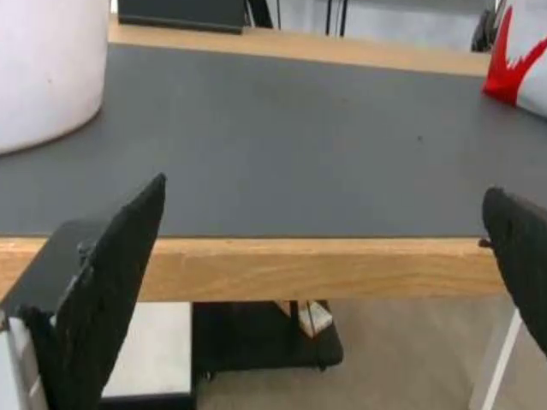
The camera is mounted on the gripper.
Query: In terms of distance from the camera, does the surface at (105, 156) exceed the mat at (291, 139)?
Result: no
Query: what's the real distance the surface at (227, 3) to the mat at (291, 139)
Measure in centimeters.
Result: 42.5 centimeters
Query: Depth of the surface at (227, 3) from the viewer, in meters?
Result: 0.690 meters
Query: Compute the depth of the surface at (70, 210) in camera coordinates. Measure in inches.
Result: 8.7 inches
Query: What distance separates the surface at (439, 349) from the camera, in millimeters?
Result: 1394 millimeters
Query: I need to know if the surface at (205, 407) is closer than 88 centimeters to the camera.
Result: no
